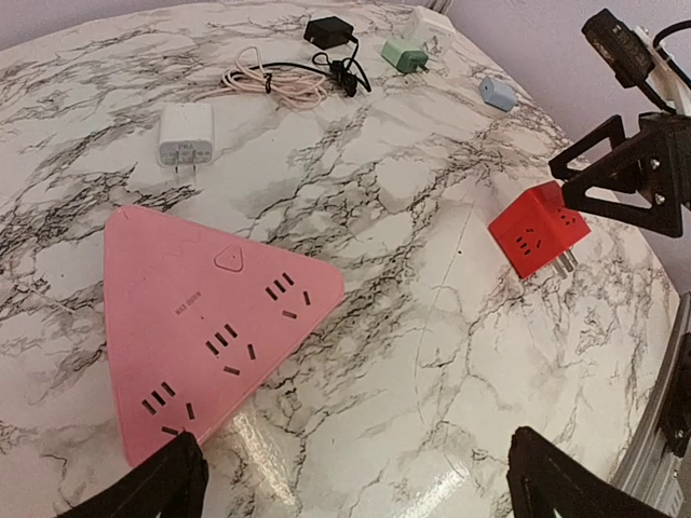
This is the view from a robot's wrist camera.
**If this photo were printed on clear film and viewed from the front, would the black adapter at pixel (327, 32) be on the right or left of the pink triangular socket block at pixel (209, 307)?
[A] right
[B] left**
A

**Starting at the black adapter and applying the offset to the white plug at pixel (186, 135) twice, on which side of the white plug do you land, left or right?
[A] right
[B] left**
B

**With focus locked on the black adapter, does the white plug sit behind the focus or in front of the focus?
[A] behind the focus
[B] in front of the focus**
B

**Which way should the gripper move sideways to back away from the white plug, left or right, from the camera's view?
[A] left
[B] right**
B

